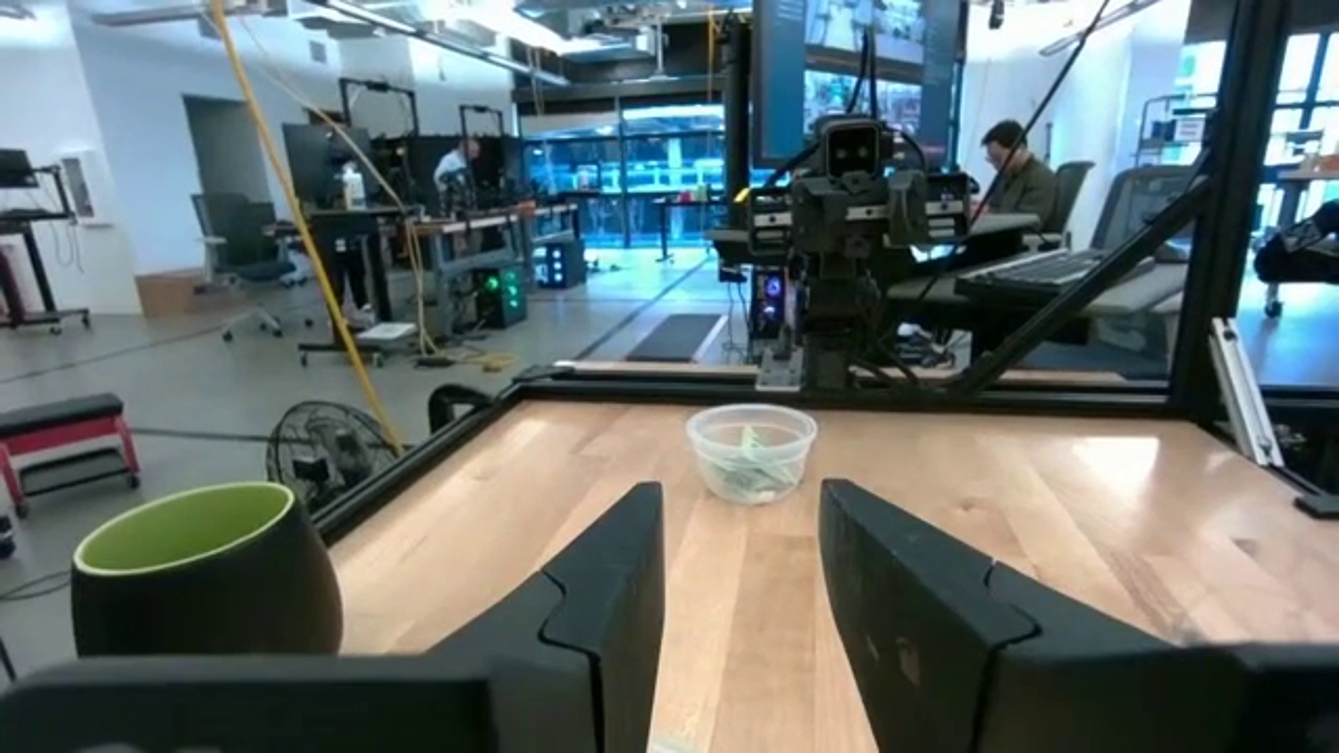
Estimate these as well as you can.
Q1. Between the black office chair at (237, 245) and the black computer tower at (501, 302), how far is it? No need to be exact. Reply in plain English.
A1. Taking depth into account, the black computer tower at (501, 302) and the black office chair at (237, 245) are 2.15m apart.

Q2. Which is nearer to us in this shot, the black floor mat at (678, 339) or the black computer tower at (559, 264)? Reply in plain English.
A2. In this photo, of the black floor mat at (678, 339) and the black computer tower at (559, 264), the one closer to the camera is the black floor mat.

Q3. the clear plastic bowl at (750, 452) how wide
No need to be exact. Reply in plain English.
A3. To grasp the clear plastic bowl at (750, 452), the gripper must open about 0.09m.

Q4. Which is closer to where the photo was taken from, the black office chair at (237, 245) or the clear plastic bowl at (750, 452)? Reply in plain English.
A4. Between the black office chair at (237, 245) and the clear plastic bowl at (750, 452), the one more in the foreground is the clear plastic bowl.

